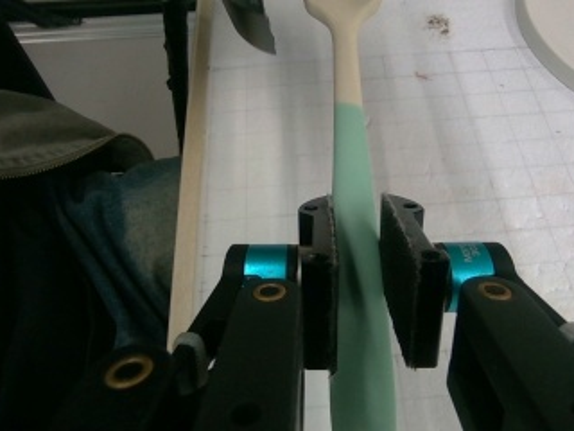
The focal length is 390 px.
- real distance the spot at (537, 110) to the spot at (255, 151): 18.2 cm.
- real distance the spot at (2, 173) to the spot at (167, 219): 11.4 cm.
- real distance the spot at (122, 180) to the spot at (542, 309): 35.0 cm.
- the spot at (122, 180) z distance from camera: 35.4 cm.
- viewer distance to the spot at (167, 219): 32.1 cm.
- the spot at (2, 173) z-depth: 28.8 cm.
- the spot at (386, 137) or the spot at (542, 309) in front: The spot at (542, 309).
